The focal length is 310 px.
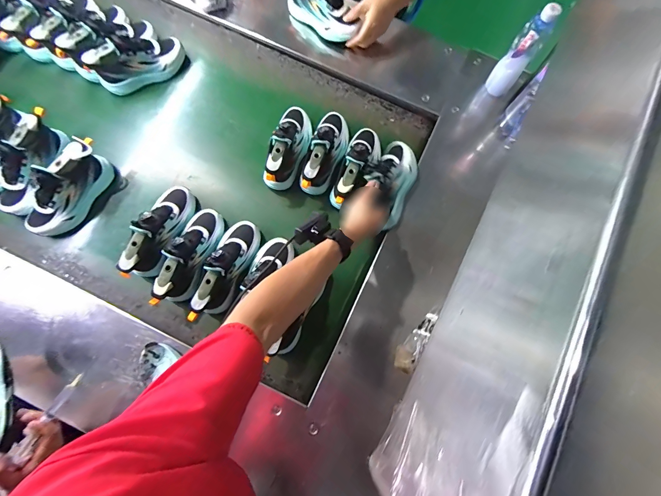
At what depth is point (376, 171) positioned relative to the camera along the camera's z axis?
685mm

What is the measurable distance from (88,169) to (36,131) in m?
0.161

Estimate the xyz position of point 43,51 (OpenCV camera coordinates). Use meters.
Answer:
(-0.760, -0.522, 0.820)

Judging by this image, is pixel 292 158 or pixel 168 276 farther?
pixel 292 158

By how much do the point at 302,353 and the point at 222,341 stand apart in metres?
0.414

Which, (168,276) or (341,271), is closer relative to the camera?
(168,276)

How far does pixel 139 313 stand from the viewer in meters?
0.726

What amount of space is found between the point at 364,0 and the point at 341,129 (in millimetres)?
318

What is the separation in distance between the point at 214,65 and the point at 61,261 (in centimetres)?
65.4

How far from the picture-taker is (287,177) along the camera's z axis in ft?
2.497

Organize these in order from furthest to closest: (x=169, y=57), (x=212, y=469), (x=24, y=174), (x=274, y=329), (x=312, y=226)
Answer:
(x=169, y=57)
(x=24, y=174)
(x=312, y=226)
(x=274, y=329)
(x=212, y=469)

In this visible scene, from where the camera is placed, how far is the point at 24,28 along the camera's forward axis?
813 mm

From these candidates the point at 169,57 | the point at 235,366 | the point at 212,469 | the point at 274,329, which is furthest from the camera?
the point at 169,57

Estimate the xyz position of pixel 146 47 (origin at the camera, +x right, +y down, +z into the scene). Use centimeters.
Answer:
(-47.8, -52.0, 80.2)

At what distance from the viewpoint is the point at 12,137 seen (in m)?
0.707

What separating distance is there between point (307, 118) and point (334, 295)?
46.9 cm

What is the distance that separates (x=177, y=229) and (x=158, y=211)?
57 millimetres

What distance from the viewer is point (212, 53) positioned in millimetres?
891

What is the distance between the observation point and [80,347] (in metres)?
0.667

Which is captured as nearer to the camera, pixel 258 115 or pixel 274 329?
pixel 274 329

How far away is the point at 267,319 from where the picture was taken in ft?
1.243

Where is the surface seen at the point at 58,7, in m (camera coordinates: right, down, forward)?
(-0.686, -0.606, 0.780)

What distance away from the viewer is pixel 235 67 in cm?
88.0
